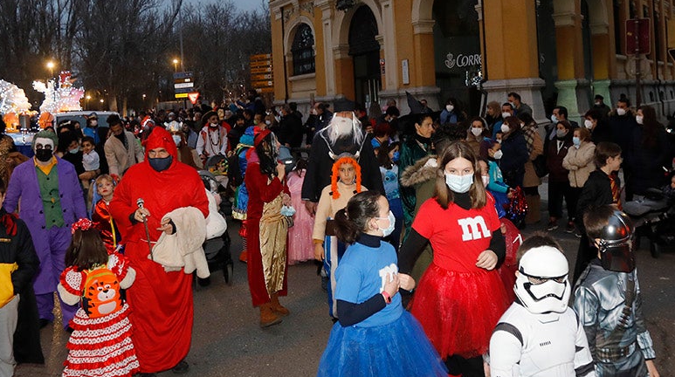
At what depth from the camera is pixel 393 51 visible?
86.9 feet

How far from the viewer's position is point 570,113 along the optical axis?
25658mm

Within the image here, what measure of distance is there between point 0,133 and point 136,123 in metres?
24.8

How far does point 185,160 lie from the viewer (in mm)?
15773

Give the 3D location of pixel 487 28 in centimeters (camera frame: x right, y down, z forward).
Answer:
(471, -499, 2296)

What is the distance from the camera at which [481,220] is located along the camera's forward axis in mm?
4392

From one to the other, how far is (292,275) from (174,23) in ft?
136

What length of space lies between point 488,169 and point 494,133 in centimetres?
644

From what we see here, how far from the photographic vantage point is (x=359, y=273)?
12.0 ft

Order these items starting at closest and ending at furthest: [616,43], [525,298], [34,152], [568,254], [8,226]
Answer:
[525,298] → [8,226] → [34,152] → [568,254] → [616,43]

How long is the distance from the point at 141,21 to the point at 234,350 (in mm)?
41040

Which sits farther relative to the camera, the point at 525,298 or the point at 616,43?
the point at 616,43

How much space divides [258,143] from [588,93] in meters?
22.7

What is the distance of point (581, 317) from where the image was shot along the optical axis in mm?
3526

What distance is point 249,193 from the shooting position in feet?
25.7

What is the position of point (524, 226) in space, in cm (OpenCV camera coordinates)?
(316, 64, 1219)

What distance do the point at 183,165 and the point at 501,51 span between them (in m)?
17.8

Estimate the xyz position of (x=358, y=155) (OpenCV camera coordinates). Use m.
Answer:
(0.22, -0.32, 7.32)

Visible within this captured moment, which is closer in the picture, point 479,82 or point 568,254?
point 568,254

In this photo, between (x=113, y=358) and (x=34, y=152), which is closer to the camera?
(x=113, y=358)

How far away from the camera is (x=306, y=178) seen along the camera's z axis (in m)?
7.33

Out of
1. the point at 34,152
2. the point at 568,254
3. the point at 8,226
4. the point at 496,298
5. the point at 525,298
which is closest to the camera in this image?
the point at 525,298

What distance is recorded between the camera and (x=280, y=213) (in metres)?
7.66
